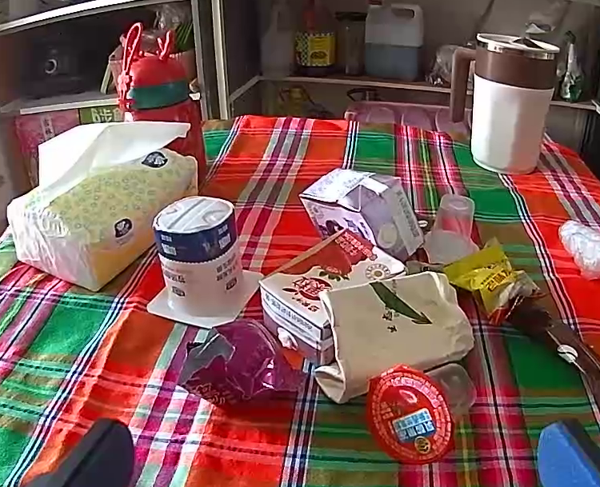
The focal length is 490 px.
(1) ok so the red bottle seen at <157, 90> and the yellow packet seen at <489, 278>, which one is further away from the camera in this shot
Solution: red bottle
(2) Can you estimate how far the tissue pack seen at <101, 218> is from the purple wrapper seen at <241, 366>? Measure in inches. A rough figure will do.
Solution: 7
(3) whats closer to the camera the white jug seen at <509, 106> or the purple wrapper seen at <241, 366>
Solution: purple wrapper
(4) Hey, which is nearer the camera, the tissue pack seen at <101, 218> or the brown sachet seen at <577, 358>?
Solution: brown sachet
